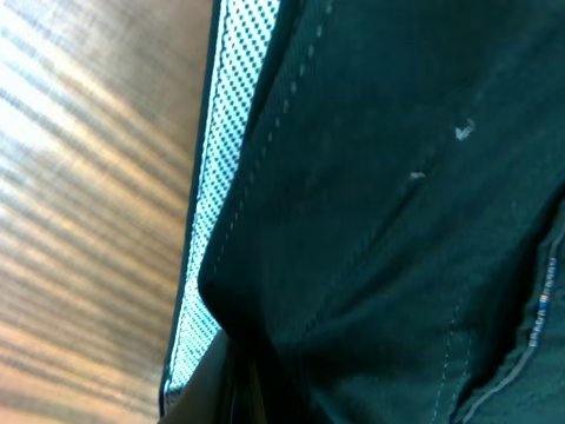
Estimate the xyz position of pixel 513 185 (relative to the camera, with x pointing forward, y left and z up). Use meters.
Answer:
(0.132, -0.075, 0.009)

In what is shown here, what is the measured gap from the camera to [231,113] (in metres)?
0.090

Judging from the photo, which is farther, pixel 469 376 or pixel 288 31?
pixel 469 376

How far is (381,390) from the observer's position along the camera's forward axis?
181 millimetres

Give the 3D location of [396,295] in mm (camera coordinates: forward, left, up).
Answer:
(147, -42, -31)

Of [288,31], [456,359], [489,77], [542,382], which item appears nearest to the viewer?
[288,31]

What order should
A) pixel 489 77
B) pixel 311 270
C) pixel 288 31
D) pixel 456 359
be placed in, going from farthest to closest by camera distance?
pixel 456 359, pixel 311 270, pixel 489 77, pixel 288 31

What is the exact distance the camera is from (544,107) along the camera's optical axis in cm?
11.6

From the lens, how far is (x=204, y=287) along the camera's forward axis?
112mm

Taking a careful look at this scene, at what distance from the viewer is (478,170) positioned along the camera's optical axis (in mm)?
123

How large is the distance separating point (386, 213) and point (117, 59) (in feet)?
0.281

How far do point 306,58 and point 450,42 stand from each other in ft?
0.116

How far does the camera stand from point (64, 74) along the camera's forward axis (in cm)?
7.7

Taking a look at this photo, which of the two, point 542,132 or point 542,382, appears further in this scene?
point 542,382

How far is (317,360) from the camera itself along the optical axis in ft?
0.509

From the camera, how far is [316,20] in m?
0.085

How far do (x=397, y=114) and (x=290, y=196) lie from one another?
0.115 ft

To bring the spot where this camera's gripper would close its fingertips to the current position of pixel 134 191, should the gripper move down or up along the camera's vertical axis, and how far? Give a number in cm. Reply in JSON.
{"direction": "up", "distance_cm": 3.9}

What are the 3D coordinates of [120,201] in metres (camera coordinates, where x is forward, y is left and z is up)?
(0.097, 0.043, 0.003)

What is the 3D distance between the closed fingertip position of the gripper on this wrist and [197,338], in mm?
42

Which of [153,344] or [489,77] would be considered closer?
[489,77]

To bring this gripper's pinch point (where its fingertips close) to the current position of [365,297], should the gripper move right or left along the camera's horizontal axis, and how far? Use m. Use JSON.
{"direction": "right", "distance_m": 0.040}

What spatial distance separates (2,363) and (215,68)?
119 millimetres

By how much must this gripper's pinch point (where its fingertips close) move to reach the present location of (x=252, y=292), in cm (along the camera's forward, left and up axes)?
(2.5, -0.1, 0.9)

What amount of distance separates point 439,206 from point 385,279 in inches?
1.25

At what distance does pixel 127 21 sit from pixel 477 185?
110 mm

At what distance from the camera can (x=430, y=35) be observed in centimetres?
9.2
